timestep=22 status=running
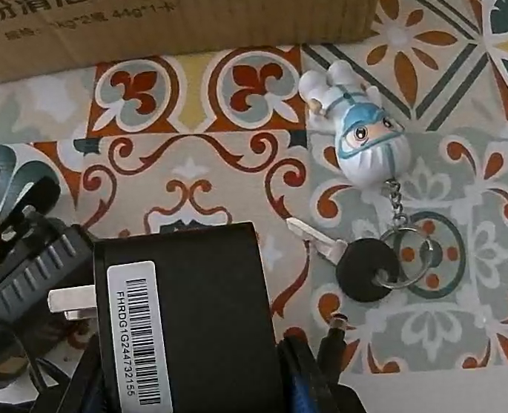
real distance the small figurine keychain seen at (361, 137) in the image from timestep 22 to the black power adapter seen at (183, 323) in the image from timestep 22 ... 87 millimeters
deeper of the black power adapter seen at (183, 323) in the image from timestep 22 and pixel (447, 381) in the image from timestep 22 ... pixel (447, 381) in the image from timestep 22
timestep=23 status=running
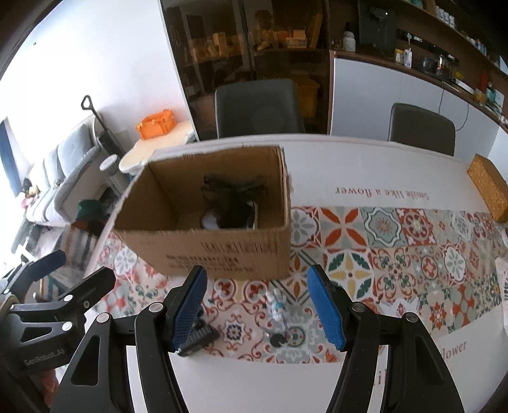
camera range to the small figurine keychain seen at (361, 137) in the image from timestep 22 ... 151 millimeters
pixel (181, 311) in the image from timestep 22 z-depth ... 103 millimeters
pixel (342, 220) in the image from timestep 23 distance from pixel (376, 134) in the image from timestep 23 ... 884 millimeters
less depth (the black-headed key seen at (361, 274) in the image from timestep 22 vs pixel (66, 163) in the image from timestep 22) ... the black-headed key seen at (361, 274) in the image from timestep 22
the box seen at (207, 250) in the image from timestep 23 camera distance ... 223 millimeters
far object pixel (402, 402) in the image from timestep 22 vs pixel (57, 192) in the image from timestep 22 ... pixel (57, 192) in the image from timestep 22
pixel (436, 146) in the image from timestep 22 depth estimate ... 174 millimeters
